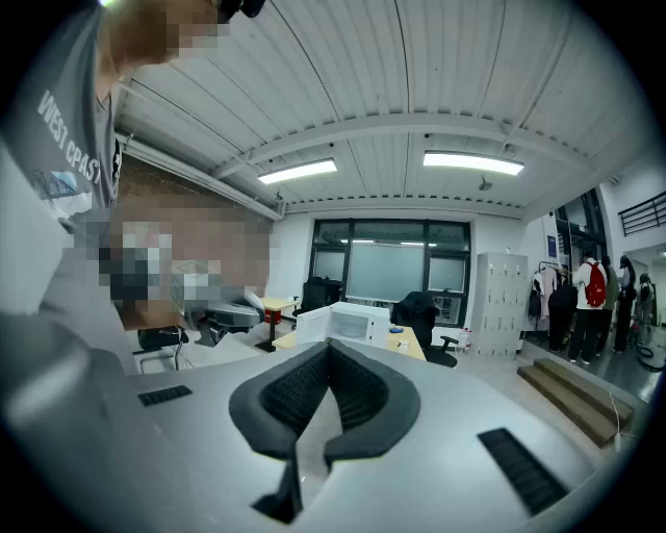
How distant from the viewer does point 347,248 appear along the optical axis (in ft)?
12.069

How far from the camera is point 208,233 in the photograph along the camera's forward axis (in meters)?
2.488

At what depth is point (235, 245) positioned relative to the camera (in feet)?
10.120

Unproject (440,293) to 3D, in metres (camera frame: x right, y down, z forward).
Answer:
(2.283, 0.594, 2.875)

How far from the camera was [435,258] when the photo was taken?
117.55 inches

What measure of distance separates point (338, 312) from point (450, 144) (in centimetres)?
230.0

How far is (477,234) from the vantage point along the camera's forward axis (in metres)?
2.375

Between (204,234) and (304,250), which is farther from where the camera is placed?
(304,250)

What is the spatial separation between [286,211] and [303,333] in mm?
3651

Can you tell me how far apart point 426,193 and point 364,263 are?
77.37 inches

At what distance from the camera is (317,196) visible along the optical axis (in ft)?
11.116

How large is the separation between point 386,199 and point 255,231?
3.077 meters

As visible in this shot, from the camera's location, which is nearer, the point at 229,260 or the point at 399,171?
the point at 399,171

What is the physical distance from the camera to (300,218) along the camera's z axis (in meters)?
3.865

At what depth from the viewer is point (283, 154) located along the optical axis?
2.014 metres

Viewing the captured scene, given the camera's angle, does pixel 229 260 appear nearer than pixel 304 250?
Yes

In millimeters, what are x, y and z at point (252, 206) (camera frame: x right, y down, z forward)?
(-1702, -1257, 3114)

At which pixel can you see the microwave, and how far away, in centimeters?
[350, 321], 115.2 centimeters
